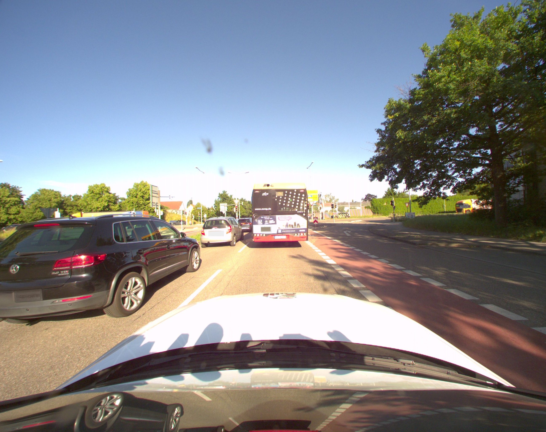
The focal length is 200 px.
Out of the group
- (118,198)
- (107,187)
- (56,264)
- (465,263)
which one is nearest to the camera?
(56,264)

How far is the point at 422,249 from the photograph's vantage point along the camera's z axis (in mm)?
8710

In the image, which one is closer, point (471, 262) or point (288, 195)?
point (471, 262)

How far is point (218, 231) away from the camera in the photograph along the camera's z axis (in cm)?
1054

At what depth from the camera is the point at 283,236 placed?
367 inches

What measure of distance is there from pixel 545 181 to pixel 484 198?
4.27 metres

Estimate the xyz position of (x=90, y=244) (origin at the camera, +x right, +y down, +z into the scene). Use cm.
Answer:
(-272, 42, 298)

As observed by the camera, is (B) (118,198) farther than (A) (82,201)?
Yes

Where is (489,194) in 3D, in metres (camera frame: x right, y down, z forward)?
(14.63, -1.36, 14.07)

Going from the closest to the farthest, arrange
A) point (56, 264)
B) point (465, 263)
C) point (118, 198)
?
1. point (56, 264)
2. point (465, 263)
3. point (118, 198)

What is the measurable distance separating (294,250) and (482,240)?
8.68m

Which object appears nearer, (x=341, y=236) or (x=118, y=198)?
(x=341, y=236)

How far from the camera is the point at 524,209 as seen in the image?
11.3 meters

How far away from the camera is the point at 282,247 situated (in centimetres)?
976

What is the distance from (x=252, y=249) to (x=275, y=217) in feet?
5.81

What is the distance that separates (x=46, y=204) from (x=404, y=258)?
78127 millimetres

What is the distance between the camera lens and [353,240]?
1214 cm

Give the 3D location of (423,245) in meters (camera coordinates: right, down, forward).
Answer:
(6.98, 1.43, 9.71)

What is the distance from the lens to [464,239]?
1005cm

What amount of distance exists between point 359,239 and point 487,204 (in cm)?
988

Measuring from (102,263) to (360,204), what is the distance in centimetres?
6904

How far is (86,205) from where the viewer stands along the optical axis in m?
53.4

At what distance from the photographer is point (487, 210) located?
13788 millimetres
